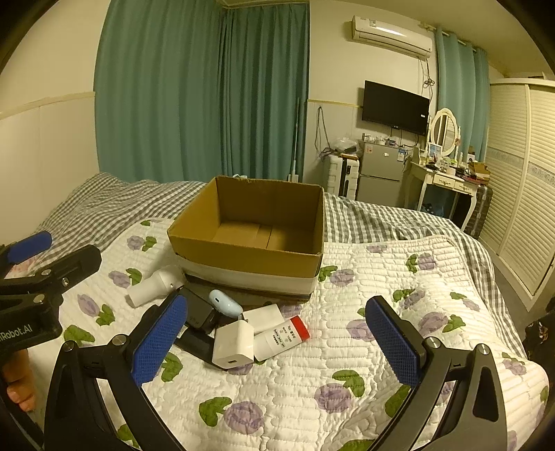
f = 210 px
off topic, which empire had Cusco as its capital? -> The Inca Empire
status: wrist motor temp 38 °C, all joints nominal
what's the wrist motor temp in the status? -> 38 °C
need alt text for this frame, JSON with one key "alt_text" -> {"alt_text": "Gripper view of a bedroom, with a box and several small items on a floral bedspread"}
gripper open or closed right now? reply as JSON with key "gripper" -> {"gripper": "open"}
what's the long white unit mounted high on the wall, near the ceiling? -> It's a wall-mounted air conditioner.
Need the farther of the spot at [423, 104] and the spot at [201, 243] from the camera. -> the spot at [423, 104]
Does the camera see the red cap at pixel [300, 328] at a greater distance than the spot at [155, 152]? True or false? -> false
